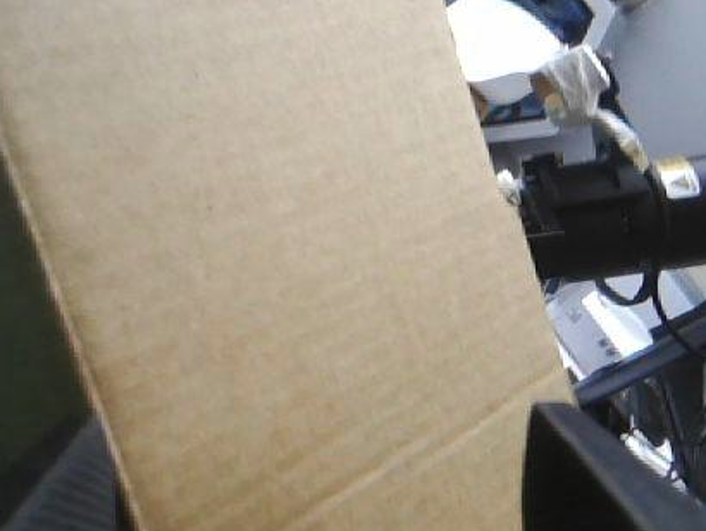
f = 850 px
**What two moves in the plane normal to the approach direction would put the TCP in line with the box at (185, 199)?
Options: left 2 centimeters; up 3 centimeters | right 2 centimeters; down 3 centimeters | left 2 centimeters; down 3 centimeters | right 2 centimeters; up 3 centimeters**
left 2 centimeters; up 3 centimeters

